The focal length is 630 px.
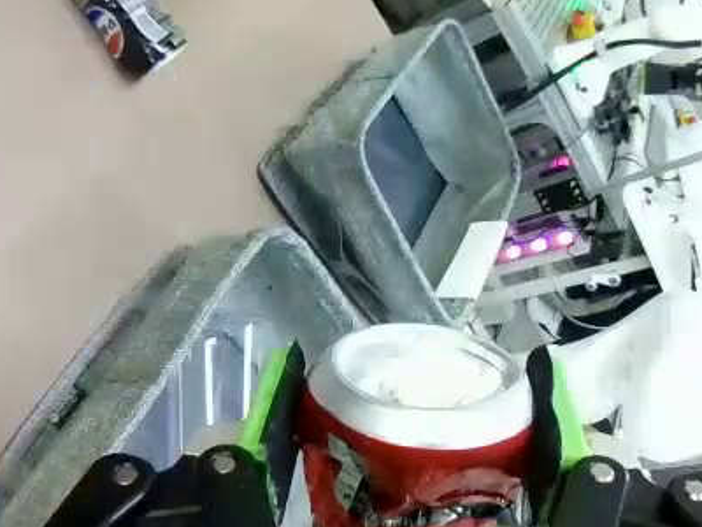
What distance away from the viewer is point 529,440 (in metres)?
0.123

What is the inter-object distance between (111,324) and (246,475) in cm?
28.0

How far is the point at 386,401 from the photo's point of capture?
0.126 m

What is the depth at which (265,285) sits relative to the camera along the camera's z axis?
1.460ft

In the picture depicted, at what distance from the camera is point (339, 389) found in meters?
0.132

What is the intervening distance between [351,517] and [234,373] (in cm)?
29.8

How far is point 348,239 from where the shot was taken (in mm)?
493

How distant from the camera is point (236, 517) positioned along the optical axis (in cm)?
9.1

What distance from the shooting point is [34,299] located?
1.031 feet

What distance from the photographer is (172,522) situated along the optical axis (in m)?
0.096

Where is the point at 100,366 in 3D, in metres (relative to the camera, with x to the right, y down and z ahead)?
(-0.144, 0.059, 0.342)

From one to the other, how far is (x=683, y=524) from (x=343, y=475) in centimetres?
7.0

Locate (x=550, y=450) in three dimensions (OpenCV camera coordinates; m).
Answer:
(0.038, 0.036, 0.114)

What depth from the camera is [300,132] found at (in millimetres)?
495

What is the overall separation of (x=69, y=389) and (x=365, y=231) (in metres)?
0.249

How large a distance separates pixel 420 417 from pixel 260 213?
34.3 cm

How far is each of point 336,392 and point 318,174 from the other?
1.177ft

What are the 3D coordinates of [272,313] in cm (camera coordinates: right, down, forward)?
(-5.6, 3.6, 45.0)
